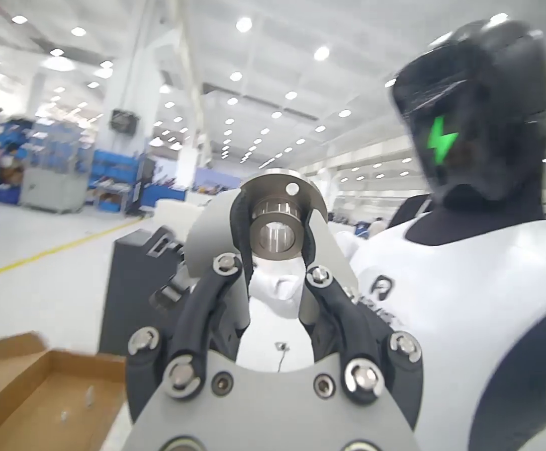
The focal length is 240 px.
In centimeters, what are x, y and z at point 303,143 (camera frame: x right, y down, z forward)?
(113.2, -298.0, 867.3)

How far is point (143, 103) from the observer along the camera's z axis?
5.376 meters

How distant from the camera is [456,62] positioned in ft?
0.816

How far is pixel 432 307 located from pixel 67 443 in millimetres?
679

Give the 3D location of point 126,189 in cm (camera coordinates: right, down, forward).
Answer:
(-395.2, -98.0, 634.6)

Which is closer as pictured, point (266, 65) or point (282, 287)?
point (282, 287)

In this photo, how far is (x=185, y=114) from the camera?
7.446 meters

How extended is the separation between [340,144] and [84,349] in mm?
8675

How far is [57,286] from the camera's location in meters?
2.259

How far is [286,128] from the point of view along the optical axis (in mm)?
8384

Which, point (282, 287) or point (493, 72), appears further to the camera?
point (282, 287)

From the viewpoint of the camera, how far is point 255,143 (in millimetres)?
8452

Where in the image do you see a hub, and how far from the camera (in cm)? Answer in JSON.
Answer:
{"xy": [273, 220], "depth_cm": 12.3}

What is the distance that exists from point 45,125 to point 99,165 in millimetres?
1242

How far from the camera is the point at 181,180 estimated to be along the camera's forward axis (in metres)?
7.608

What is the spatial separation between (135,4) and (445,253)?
6.692 meters

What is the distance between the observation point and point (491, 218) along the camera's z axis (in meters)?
0.293

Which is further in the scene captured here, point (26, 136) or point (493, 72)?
point (26, 136)
